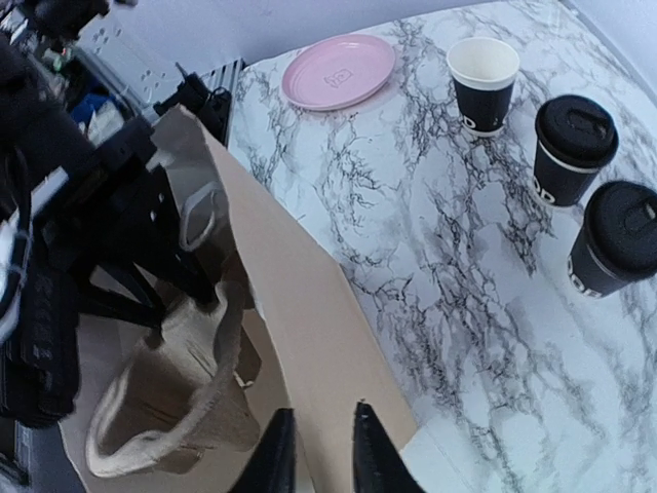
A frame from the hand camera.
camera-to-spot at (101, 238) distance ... 13.3 centimetres.
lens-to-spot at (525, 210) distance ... 36.3 centimetres.
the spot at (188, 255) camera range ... 19.1 centimetres.
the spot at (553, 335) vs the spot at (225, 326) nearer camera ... The spot at (225, 326).
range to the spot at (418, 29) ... 56.2 centimetres.
